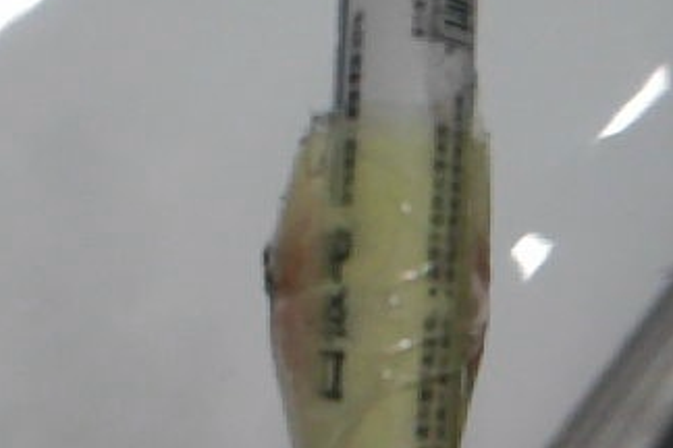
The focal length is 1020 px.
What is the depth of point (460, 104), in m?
0.11
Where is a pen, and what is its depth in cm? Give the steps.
Position in the image: (381, 245)
Opposite edges: (273, 298), (482, 298)
Apparent size = 482 - 273 = 209 px
Physical size ≈ 2.3 cm
Distance from the camera = focal length * physical size / apparent size = 1020 * 2.3 / 209 = 11.2 cm
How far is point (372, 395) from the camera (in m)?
0.11
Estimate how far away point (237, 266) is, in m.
0.20
